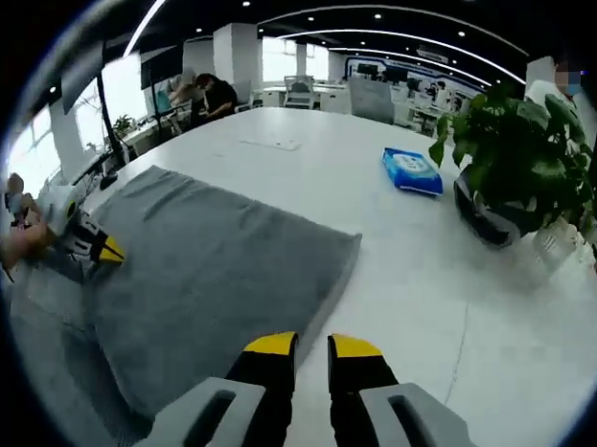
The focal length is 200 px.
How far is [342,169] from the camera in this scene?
0.42m

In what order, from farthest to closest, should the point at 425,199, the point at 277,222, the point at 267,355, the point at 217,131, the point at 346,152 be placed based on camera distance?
the point at 217,131 > the point at 346,152 > the point at 425,199 > the point at 277,222 > the point at 267,355

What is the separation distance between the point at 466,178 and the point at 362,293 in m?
0.28

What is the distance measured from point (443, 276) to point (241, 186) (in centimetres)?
37.2

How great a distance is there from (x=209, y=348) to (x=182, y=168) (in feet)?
1.60

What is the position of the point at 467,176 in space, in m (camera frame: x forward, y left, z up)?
(0.252, -0.287, 0.089)

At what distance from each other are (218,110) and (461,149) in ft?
7.71

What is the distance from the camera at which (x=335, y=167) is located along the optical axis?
1.428 feet

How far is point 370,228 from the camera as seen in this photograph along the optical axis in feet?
0.92

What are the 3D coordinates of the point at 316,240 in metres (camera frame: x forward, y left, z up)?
(0.263, -0.024, -0.023)

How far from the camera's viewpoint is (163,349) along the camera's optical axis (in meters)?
0.15

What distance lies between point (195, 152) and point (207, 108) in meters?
1.99

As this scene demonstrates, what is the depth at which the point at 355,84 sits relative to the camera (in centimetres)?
132.4

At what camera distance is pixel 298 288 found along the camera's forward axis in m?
0.21

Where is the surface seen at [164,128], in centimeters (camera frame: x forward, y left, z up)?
(162.1, 141.6, 102.6)

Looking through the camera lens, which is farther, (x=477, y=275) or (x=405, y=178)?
(x=405, y=178)

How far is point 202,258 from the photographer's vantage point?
0.800 feet

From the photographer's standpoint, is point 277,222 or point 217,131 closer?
point 277,222

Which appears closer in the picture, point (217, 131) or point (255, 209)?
point (255, 209)

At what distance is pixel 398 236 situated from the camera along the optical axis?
26.4 cm

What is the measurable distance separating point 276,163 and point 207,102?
2.27m

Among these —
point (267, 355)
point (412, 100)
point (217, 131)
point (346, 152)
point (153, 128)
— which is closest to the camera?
point (267, 355)

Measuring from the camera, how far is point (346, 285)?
21.0cm
